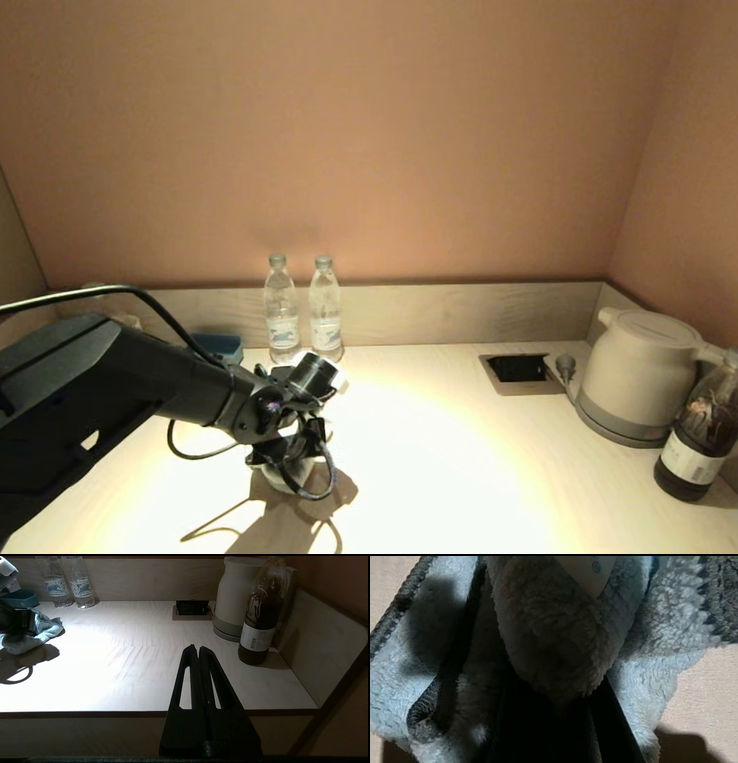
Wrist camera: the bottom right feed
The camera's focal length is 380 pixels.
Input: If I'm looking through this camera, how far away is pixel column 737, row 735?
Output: 0.14 m
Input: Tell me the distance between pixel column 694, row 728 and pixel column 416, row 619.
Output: 0.10 m
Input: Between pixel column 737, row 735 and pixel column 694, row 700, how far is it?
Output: 0.02 m
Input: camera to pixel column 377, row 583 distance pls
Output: 0.13 m
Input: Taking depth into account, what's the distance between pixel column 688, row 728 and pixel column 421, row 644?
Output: 0.10 m
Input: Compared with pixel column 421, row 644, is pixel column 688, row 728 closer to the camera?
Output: No
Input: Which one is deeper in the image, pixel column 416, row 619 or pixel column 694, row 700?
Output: Pixel column 694, row 700
